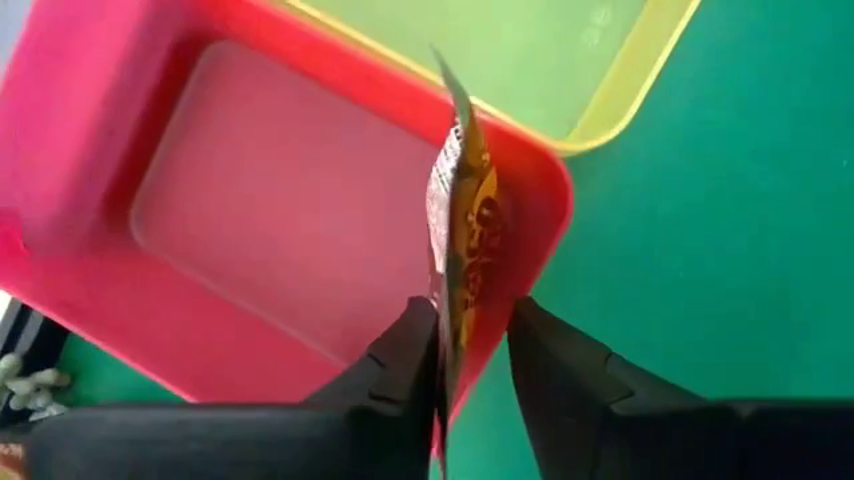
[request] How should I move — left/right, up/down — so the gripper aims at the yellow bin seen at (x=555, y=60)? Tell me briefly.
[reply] Just 4.3 cm to the right and 6.6 cm up.
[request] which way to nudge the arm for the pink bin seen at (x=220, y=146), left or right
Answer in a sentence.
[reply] That's left.
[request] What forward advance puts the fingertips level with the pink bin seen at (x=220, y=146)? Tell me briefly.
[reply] Still 10.6 cm.
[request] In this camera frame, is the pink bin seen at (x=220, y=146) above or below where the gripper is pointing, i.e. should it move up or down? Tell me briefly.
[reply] In the picture, up.
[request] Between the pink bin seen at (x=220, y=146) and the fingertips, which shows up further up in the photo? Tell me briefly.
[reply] The pink bin seen at (x=220, y=146) is further up in the photo.
